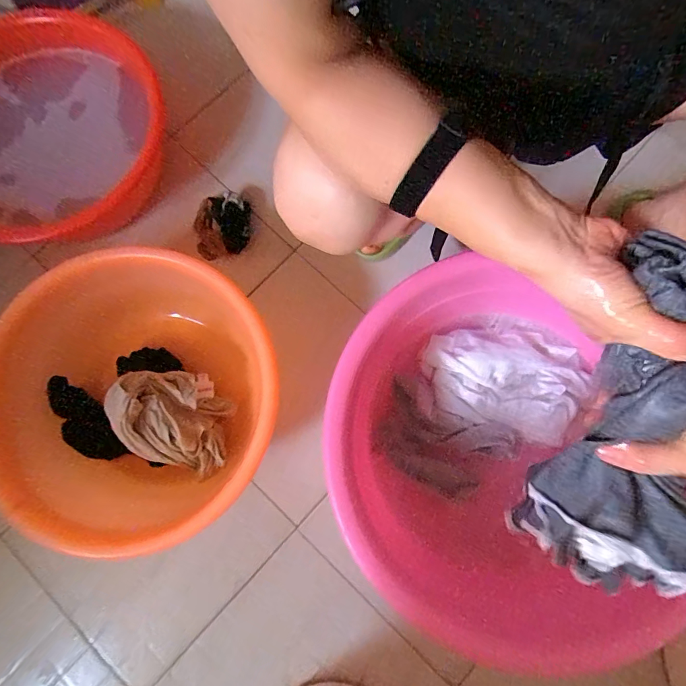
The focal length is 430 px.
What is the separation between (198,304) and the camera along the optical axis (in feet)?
2.25

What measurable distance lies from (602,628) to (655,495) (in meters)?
0.26

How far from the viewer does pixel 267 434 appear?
50.9 cm

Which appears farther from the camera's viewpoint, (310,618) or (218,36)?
(218,36)

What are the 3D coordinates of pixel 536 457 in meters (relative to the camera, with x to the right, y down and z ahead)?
(0.266, 0.157, 0.585)

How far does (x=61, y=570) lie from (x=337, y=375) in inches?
19.63

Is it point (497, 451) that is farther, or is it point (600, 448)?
point (497, 451)

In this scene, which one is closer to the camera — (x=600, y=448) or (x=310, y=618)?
(x=600, y=448)

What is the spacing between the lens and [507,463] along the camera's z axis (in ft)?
1.93

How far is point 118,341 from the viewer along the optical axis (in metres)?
0.68

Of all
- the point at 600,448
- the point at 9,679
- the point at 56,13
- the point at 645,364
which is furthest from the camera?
the point at 56,13

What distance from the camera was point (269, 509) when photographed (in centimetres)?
61.8

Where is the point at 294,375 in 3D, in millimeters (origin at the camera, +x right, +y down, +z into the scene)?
(-78, 52, 683)

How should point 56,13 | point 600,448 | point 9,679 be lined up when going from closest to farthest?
point 600,448 → point 9,679 → point 56,13

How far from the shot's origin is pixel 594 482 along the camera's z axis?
0.34m

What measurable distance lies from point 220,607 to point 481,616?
347 mm

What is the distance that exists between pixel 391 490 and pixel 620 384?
1.132ft

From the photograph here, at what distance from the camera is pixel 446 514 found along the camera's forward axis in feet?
1.87

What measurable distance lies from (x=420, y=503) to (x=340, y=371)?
0.749 ft

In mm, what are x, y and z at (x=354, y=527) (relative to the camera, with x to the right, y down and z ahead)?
(13, 201, 464)

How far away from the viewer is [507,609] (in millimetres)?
511

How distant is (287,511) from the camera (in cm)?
61.7

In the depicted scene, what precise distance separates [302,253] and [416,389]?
285 millimetres
